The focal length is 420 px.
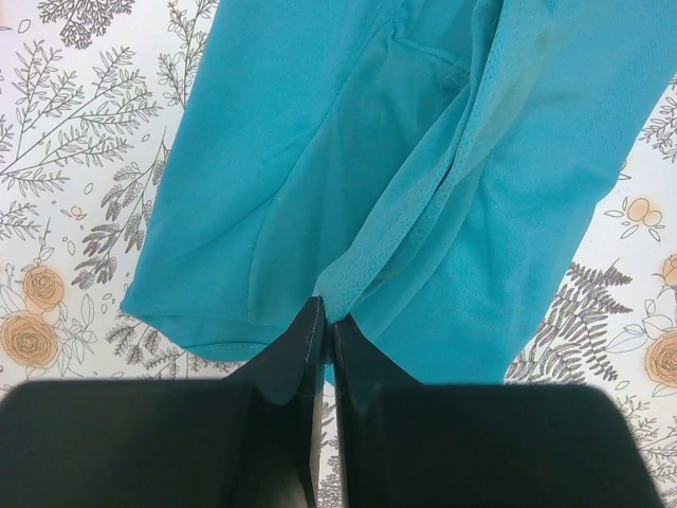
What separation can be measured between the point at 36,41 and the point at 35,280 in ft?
0.455

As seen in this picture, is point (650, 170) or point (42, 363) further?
point (42, 363)

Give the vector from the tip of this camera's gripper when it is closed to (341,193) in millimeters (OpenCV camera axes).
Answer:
(7, -53, 78)

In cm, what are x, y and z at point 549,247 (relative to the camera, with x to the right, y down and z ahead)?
(11.9, -0.6, 22.3)

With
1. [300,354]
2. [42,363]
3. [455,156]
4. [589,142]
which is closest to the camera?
[300,354]

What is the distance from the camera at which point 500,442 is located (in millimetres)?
30

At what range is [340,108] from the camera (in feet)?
0.707

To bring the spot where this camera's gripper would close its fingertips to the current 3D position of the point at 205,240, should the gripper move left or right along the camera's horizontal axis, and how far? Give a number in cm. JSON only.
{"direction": "left", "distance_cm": 7.0}

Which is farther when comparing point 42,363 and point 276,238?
point 42,363

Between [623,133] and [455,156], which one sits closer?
[455,156]

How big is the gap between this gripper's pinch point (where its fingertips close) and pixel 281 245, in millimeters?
92

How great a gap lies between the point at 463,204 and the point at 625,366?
0.494 ft

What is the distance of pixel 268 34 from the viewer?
0.688ft

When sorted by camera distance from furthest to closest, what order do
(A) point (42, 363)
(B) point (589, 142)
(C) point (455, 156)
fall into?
(A) point (42, 363)
(B) point (589, 142)
(C) point (455, 156)

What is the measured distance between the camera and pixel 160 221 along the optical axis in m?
0.239

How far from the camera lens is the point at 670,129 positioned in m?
0.217

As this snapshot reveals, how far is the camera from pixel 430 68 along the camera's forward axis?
0.687ft

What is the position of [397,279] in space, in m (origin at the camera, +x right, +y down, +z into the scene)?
(0.036, 0.012, 0.222)

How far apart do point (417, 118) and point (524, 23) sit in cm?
6.1

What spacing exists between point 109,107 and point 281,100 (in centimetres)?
9.8

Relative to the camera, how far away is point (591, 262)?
237mm

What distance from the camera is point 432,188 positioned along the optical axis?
16.1 centimetres

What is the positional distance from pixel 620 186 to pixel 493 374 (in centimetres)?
12.6

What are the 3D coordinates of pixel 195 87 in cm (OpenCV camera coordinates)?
(-7.2, -9.1, 22.0)

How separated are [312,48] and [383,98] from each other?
0.145ft

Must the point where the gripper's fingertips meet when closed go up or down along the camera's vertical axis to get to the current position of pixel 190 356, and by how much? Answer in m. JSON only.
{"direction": "down", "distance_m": 0.045}

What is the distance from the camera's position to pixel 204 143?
0.227m
